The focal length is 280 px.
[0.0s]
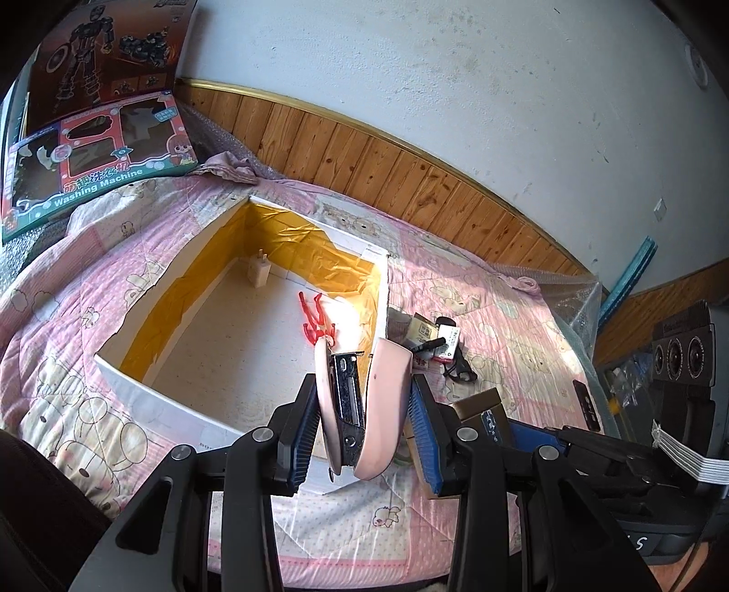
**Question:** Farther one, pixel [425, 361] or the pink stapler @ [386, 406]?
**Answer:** pixel [425, 361]

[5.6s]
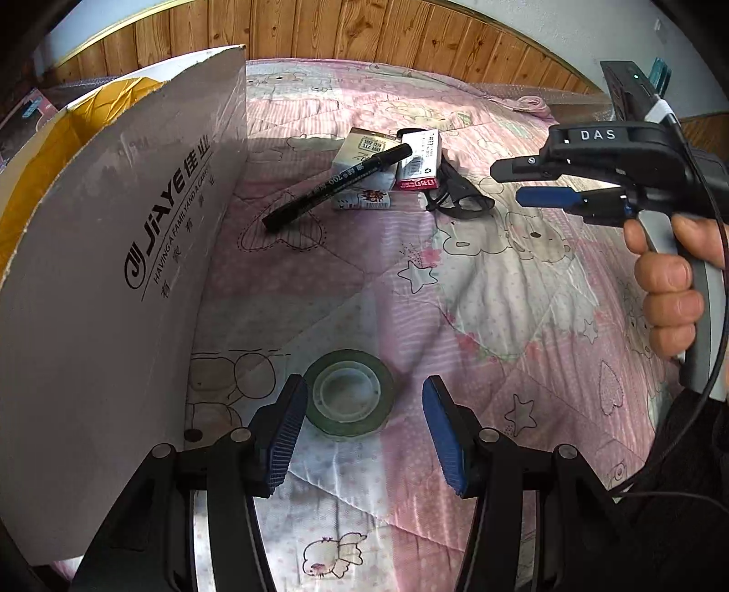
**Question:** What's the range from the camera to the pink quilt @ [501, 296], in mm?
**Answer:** 200

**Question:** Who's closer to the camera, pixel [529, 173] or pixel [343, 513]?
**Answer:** pixel [343, 513]

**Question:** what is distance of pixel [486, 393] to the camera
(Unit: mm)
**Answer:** 161

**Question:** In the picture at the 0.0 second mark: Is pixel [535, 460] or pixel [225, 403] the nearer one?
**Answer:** pixel [535, 460]

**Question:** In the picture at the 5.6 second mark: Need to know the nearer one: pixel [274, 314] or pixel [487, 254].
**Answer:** pixel [274, 314]

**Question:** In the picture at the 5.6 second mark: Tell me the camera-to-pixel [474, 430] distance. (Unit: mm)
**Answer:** 82

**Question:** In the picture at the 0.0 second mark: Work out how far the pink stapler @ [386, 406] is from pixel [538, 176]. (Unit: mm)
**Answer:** 895

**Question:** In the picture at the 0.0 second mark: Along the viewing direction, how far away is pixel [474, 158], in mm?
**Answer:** 663

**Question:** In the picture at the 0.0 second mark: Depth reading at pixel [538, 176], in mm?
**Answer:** 671

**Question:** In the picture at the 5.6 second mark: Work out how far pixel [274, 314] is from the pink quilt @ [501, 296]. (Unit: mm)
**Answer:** 166

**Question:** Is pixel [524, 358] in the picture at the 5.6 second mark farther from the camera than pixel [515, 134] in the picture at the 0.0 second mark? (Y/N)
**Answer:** N

